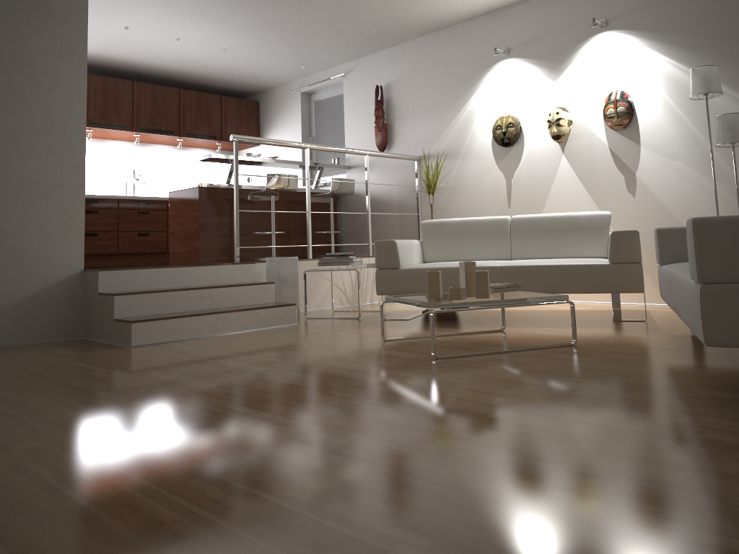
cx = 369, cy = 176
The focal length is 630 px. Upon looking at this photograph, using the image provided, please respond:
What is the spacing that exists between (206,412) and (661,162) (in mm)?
4165

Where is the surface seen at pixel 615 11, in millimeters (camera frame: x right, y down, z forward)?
(2075, -1386, 5336)

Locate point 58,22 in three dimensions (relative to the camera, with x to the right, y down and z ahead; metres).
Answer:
(-2.12, -1.05, 4.31)

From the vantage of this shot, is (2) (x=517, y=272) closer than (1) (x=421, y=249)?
Yes

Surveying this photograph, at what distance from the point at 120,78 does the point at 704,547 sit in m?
8.17

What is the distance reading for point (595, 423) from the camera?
180 cm

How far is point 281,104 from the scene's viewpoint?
8.67 metres

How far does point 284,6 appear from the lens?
5.90m

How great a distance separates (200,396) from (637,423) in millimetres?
1483

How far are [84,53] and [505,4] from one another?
377 centimetres

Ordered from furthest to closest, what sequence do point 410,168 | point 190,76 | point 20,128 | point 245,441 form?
point 190,76 > point 410,168 > point 20,128 > point 245,441

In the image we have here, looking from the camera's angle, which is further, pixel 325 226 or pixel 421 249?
pixel 325 226

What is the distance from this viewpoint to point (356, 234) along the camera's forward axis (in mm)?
7451

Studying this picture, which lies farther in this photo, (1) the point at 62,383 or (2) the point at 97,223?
(2) the point at 97,223

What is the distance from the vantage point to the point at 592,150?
213 inches

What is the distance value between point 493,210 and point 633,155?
1.43m

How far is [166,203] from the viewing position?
7884mm

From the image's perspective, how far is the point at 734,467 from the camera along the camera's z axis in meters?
1.42

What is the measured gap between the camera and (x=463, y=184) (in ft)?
20.9

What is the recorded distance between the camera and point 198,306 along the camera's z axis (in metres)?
4.27

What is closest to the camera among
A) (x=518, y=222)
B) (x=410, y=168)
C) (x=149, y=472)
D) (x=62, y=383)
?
(x=149, y=472)

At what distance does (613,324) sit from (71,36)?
160 inches

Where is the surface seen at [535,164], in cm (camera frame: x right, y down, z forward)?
(152, -11, 580)
